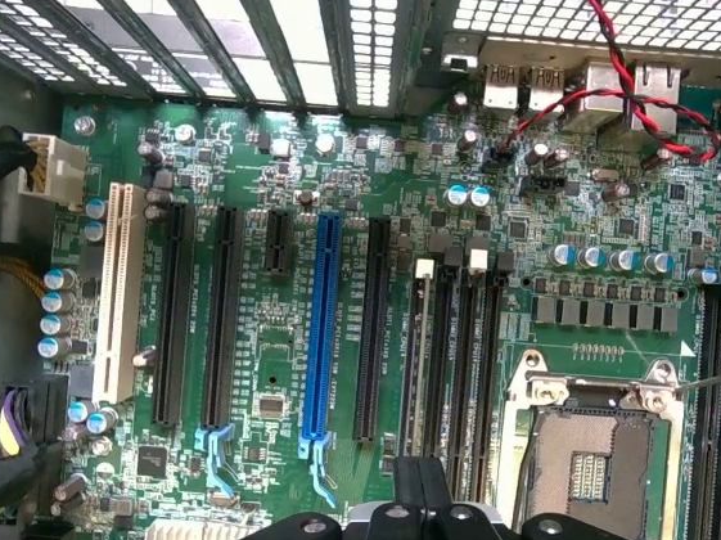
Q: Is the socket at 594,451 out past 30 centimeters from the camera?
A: nope
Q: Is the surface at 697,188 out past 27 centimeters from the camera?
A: nope
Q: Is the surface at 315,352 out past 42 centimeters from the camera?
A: nope
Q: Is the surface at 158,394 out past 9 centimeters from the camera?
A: yep
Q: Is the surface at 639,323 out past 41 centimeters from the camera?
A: nope
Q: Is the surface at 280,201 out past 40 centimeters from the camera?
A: nope
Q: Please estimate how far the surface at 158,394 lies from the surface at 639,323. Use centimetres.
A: 19.7
